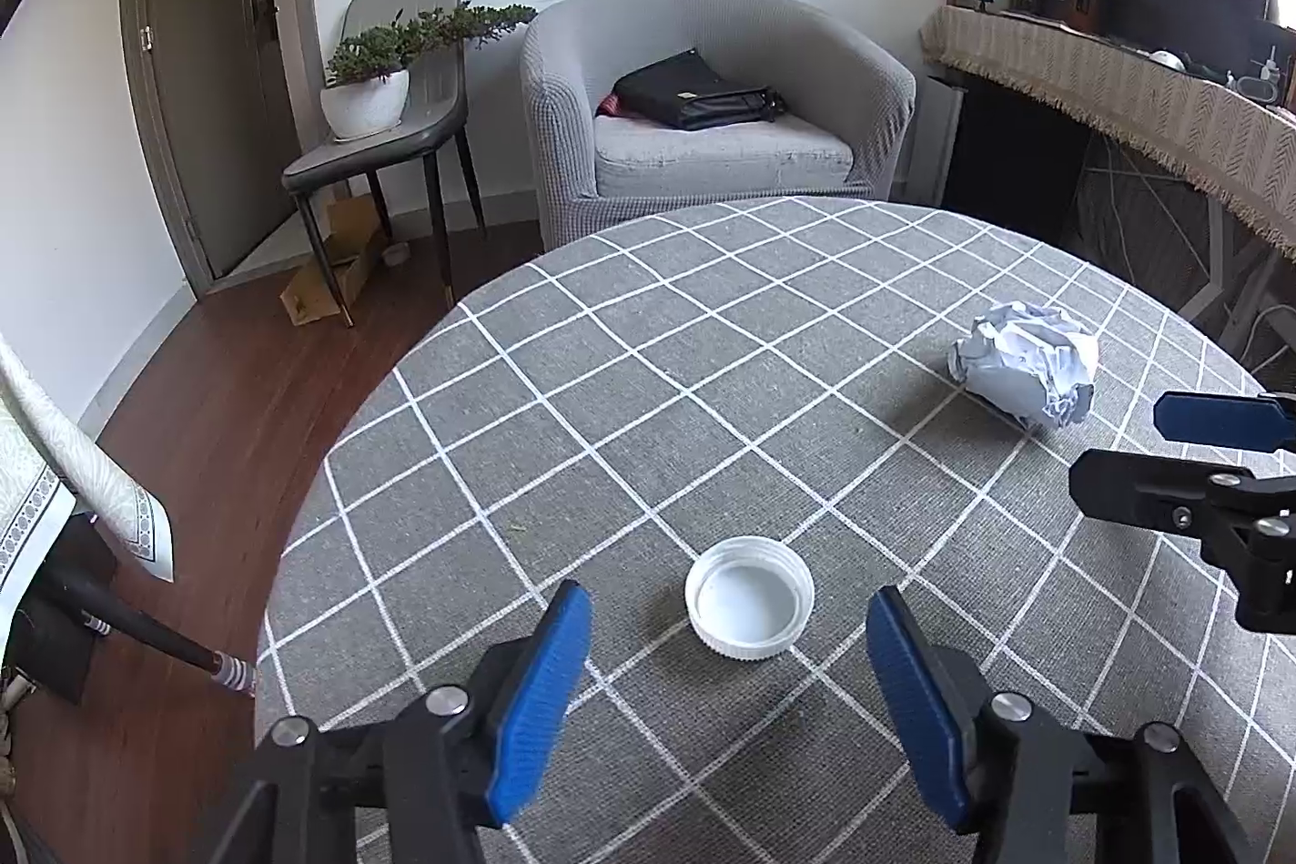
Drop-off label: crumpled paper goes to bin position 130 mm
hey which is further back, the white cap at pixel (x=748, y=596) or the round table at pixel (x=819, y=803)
the white cap
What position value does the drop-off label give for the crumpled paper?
The label gives a position of 130 mm.
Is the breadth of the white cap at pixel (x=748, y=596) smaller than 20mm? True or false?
false
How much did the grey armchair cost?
Can't tell from the photo
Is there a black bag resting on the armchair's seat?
Yes, a black bag is lying on the seat.
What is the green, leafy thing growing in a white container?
A potted plant
